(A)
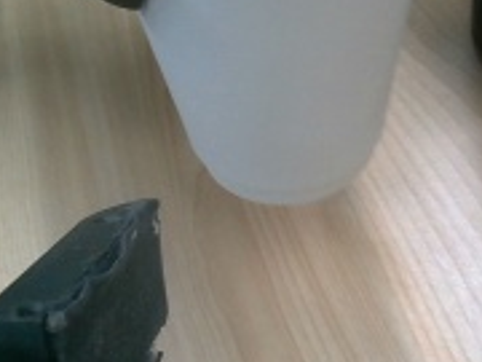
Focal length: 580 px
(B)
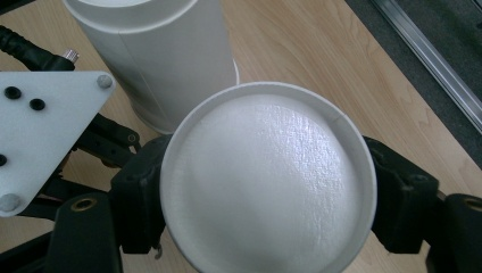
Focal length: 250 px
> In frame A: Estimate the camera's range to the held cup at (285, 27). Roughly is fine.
about 5 inches
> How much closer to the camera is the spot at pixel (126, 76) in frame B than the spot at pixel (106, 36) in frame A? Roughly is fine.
8 inches
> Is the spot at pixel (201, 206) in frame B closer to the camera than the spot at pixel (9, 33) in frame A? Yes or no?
yes
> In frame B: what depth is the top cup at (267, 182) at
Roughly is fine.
about 3 inches
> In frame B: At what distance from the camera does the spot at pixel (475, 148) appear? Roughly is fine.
about 40 inches
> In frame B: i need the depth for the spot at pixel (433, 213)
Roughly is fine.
about 3 inches
